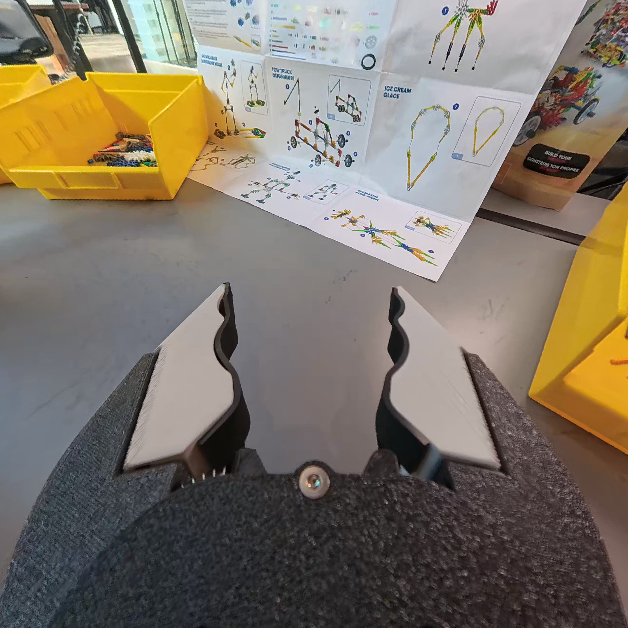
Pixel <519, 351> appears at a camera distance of 0.245 m.
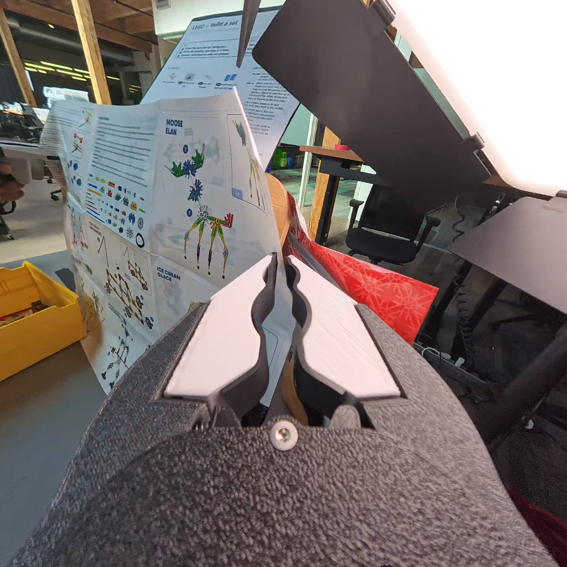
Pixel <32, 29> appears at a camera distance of 4.893 m.
